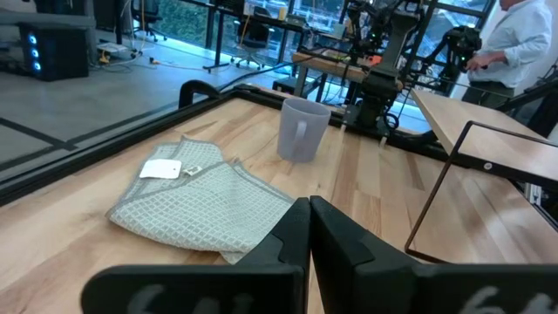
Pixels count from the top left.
Prompt: What's the move from fingertips to the cloth @ 214,210, per gripper axis?
A) left: 8.7 cm, up: 10.7 cm, forward: 18.4 cm
B) right: 8.7 cm, down: 10.7 cm, forward: 18.4 cm
C) left: 8.7 cm, down: 10.7 cm, forward: 18.4 cm
D) right: 8.7 cm, up: 10.7 cm, forward: 18.4 cm
Response: C

Prompt: Is the gap between the fingertips and the handle @ 301,126 smaller than 26 cm?
A) Yes
B) No
Response: B

